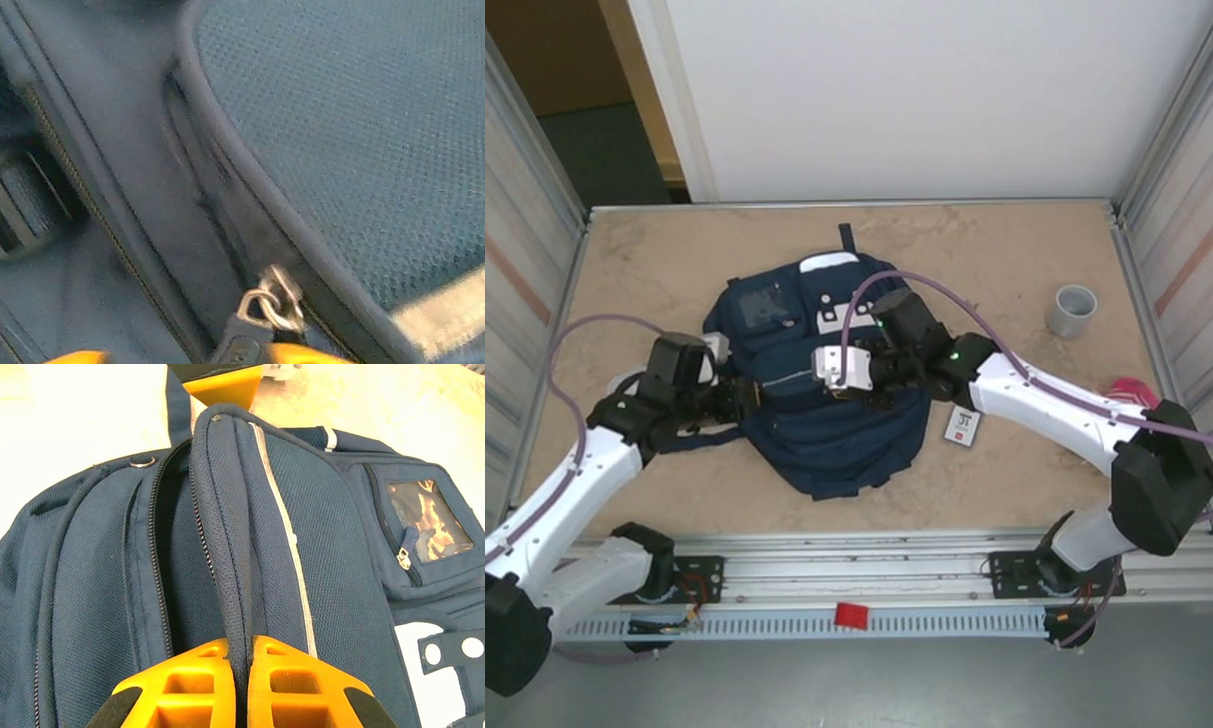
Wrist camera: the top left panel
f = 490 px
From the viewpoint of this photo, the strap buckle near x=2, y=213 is 0.164 m away.
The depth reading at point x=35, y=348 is 0.178 m.
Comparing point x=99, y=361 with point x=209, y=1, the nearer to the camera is point x=99, y=361.
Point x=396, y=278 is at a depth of 0.112 m.
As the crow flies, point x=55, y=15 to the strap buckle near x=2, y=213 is 0.074 m.
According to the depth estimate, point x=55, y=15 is 0.134 m from the camera.
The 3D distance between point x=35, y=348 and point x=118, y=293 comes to 0.038 m.
